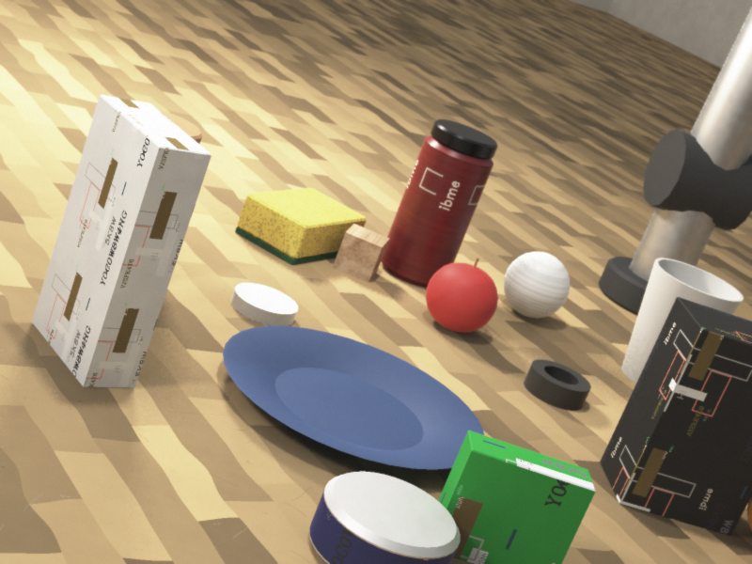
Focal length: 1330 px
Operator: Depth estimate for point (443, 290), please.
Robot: The camera is 46.5 inches from point (443, 290).
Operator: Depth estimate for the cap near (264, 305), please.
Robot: The camera is 42.1 inches from the cap near (264, 305).
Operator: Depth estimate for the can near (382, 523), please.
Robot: The camera is 29.9 inches from the can near (382, 523).
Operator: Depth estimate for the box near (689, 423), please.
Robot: The camera is 38.1 inches from the box near (689, 423).
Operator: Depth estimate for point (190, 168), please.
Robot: The camera is 32.5 inches from point (190, 168).
